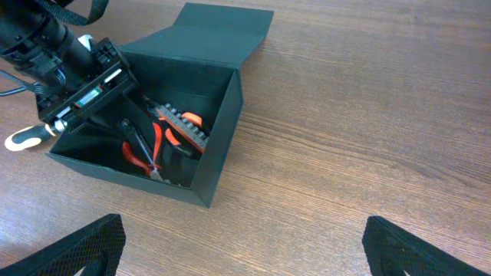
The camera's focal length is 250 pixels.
- Current distance from fingertips to the container near (219, 146)?
A: 0.338 m
B: 0.237 m
C: 0.167 m
- B
